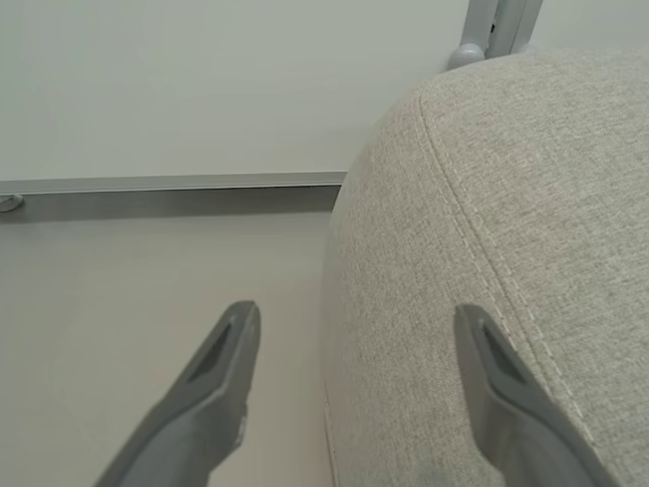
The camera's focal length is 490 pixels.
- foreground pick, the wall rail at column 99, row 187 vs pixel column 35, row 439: pixel column 35, row 439
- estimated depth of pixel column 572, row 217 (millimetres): 169
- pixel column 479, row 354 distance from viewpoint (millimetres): 91
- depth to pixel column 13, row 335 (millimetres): 525
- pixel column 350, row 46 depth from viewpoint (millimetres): 522
